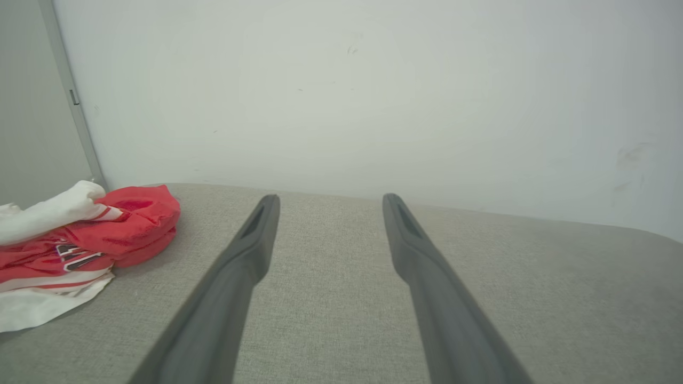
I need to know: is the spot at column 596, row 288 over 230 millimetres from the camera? Yep.
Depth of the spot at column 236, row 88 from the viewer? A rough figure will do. The depth is 595 millimetres.
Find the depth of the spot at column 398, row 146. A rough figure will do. 632 millimetres, roughly.
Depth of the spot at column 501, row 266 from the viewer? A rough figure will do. It's 330 millimetres away.
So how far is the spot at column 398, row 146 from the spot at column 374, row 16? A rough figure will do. I'd say 282 millimetres.
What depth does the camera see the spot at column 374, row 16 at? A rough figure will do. Somewhere near 526 millimetres.
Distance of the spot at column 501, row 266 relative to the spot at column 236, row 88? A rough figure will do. That's roughly 613 millimetres.
